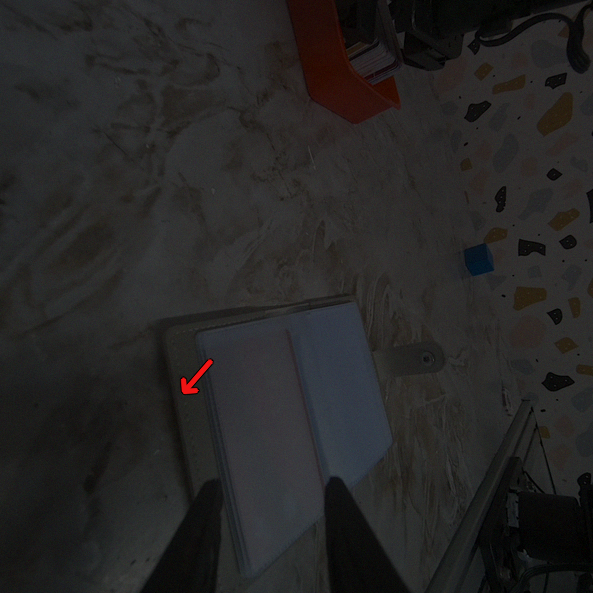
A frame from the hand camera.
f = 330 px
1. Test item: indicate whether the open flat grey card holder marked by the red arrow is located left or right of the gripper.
left
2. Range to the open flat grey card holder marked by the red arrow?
13.5 centimetres
